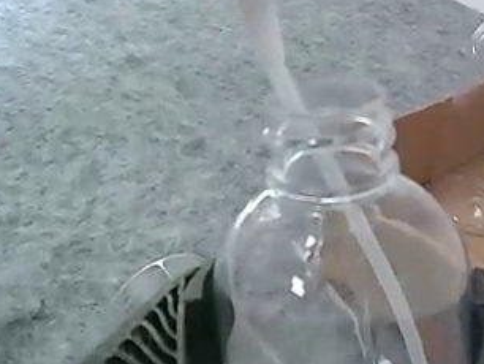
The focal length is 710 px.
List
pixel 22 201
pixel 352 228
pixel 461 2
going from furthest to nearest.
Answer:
pixel 461 2
pixel 22 201
pixel 352 228

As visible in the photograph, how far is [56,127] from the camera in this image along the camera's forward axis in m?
0.42

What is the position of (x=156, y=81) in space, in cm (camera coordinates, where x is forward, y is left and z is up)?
(46.5, 5.4, 6.4)

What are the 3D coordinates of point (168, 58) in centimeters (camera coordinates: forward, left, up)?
(48.7, 4.9, 8.2)

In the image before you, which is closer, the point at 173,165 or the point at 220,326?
the point at 220,326

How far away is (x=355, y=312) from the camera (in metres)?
0.11

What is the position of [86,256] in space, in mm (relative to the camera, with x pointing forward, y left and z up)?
(336, 68, -32)

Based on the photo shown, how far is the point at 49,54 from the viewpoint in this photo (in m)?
0.48

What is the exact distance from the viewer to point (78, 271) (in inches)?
12.96

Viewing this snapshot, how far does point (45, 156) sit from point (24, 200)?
0.123ft

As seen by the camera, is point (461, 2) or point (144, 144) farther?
point (461, 2)

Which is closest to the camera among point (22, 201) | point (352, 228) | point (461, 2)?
point (352, 228)

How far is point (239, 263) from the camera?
121 millimetres

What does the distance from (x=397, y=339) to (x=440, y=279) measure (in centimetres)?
1.2

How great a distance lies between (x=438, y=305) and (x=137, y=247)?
24.2 cm

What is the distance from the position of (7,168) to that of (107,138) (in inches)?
2.10

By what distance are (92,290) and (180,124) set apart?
13.7 cm

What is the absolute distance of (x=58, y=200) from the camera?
0.36 meters

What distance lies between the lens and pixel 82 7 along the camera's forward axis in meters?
0.54

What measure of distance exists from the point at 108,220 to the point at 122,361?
9.98 inches

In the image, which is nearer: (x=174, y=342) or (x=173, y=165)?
(x=174, y=342)

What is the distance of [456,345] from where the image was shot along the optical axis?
0.11 m

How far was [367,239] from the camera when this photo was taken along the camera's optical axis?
0.361ft
